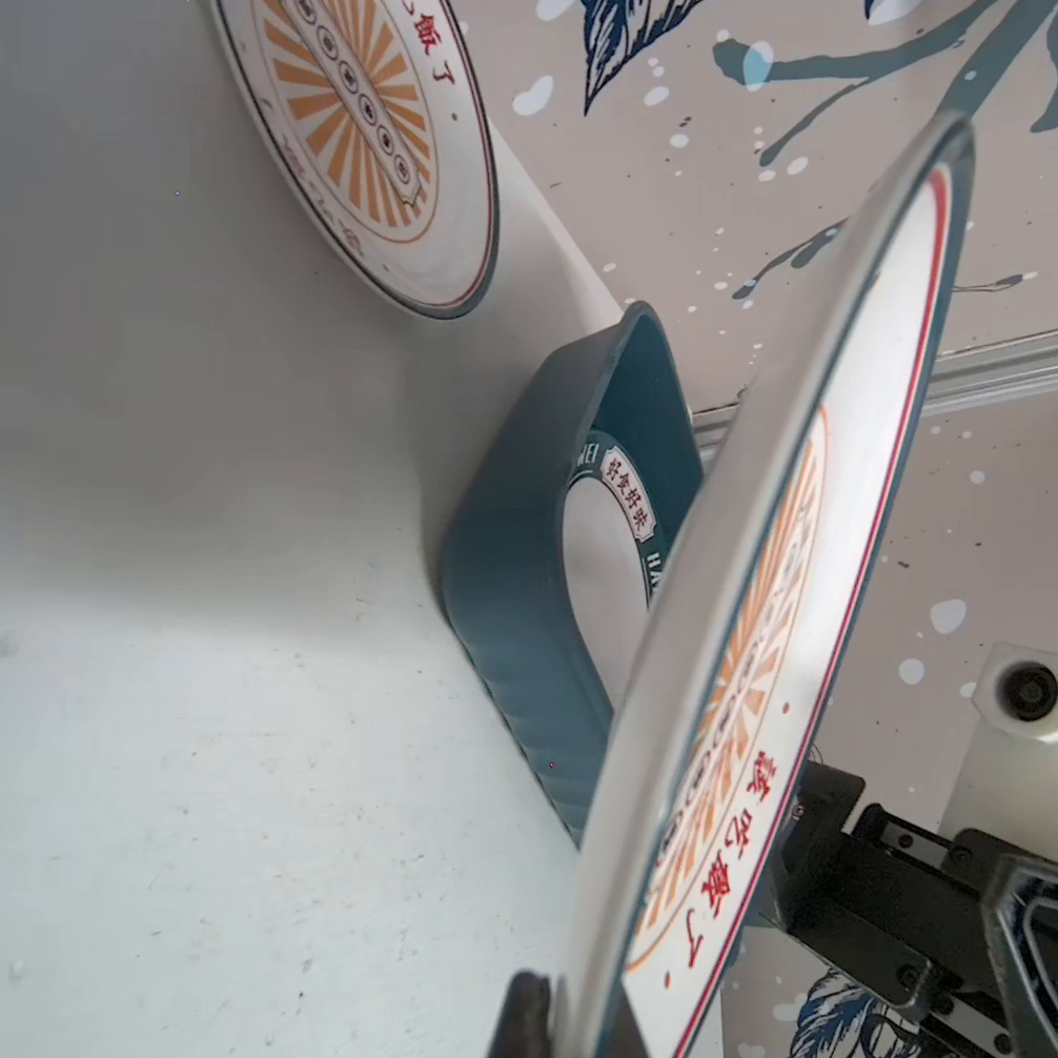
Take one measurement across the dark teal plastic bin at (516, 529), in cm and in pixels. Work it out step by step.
Real size ~ 22.6 cm
Edge pixels: (500, 715), (641, 302)
Apparent size = sqrt((641 - 500)**2 + (715 - 302)**2) = 436 px
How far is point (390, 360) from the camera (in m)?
0.312
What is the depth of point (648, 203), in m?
0.520
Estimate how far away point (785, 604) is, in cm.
18.0
